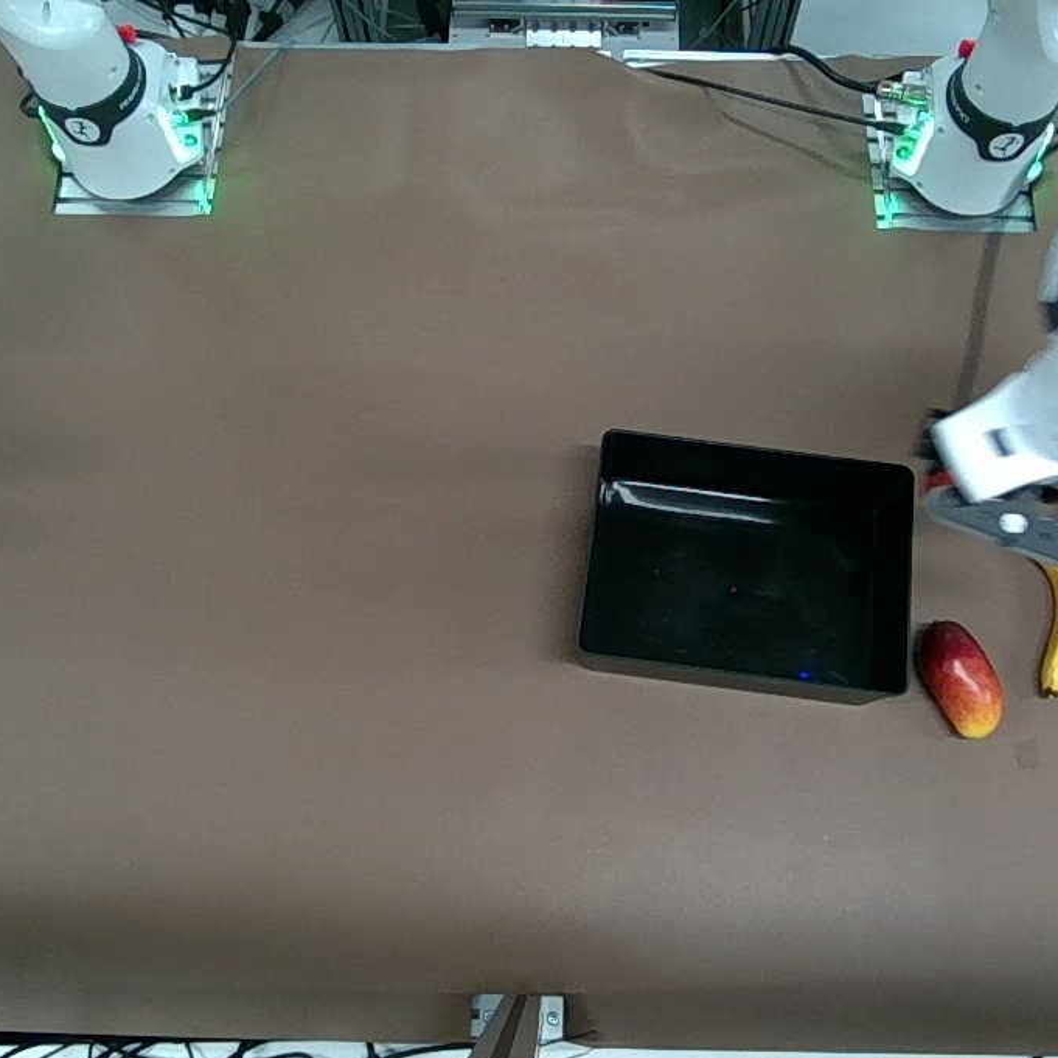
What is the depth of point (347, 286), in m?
1.223
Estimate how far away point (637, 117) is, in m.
1.275
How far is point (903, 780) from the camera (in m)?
1.035
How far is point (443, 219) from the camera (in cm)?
124.6
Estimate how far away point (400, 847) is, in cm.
101.6
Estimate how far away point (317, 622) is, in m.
1.090
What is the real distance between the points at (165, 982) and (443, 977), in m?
0.267
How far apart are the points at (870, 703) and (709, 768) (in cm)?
18.5
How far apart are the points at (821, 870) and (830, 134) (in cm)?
90.4
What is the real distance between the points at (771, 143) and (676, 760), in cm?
78.8
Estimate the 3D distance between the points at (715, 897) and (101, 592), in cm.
72.0
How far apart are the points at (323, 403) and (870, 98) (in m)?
0.808
